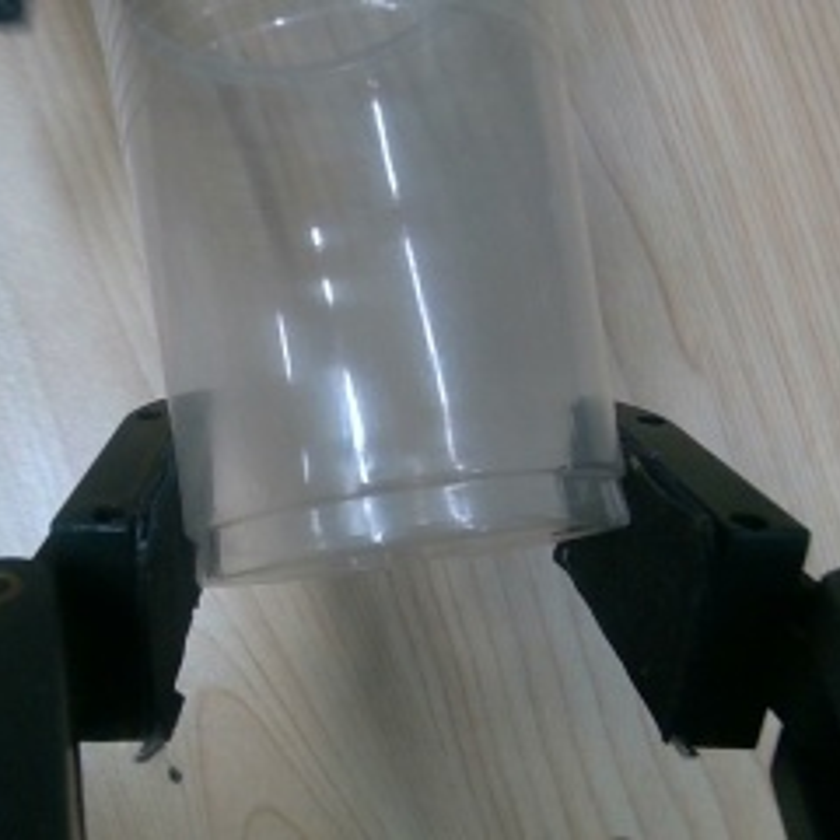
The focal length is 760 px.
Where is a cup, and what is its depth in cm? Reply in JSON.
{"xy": [344, 127], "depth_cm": 7.5}
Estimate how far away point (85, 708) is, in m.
0.07
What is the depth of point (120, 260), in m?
0.16
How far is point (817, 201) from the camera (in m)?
0.18
